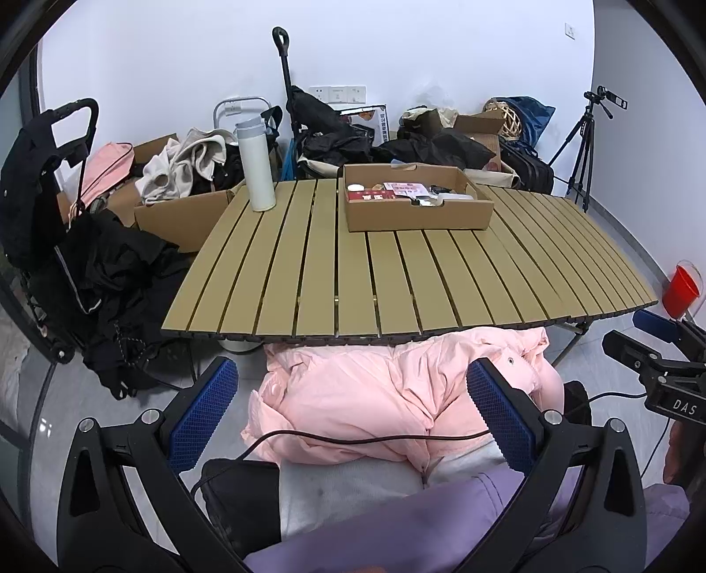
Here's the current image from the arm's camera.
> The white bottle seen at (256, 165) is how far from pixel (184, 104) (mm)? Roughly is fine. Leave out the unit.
961
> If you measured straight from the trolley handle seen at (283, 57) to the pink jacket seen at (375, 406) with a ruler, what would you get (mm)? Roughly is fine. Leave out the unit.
1059
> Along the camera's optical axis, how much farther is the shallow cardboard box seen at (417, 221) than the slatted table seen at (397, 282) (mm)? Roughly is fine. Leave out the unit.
90
